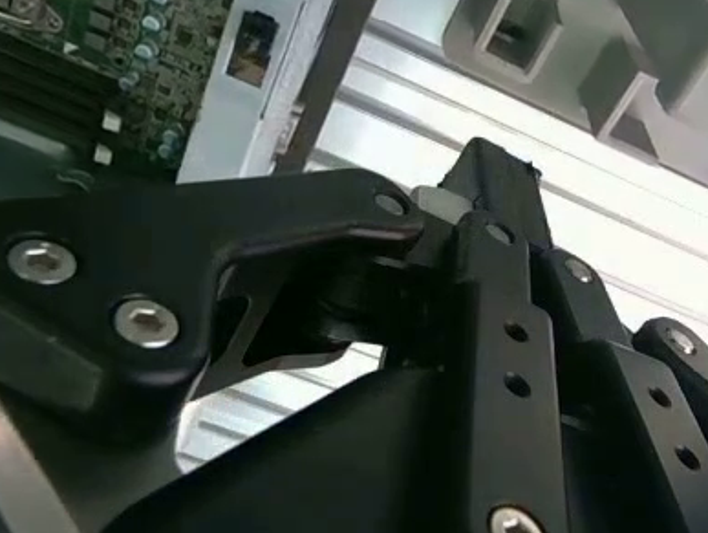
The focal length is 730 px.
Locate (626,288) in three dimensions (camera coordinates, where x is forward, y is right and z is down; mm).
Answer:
(419, 163, 13)

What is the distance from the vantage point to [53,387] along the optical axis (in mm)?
73

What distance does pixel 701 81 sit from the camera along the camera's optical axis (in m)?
0.198

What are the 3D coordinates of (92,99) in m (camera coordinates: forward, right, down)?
(0.372, -0.129, -0.083)

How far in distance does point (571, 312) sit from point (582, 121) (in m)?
0.271

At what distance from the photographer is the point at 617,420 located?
0.090 m

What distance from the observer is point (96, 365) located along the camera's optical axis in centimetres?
7.1

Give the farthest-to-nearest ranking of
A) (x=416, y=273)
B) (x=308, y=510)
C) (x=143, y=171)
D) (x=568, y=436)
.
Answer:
(x=143, y=171)
(x=416, y=273)
(x=568, y=436)
(x=308, y=510)

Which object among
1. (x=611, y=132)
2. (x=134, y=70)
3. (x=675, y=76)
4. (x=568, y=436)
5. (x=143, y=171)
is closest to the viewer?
(x=568, y=436)

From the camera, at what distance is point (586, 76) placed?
34.1cm

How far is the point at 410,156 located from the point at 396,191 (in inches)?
10.74

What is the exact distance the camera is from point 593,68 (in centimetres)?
33.8

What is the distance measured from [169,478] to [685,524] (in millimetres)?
52

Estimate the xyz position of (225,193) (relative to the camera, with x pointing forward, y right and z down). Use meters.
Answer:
(0.101, -0.017, -0.010)

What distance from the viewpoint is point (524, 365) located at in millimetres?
88

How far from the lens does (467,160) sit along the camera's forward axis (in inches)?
6.31

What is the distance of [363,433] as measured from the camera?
79 mm

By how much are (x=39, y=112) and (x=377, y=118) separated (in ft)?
0.560

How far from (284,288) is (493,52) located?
230mm

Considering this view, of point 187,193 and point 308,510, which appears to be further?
point 187,193

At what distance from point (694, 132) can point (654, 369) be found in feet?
0.966

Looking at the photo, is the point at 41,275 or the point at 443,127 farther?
the point at 443,127

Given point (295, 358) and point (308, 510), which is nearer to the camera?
point (308, 510)
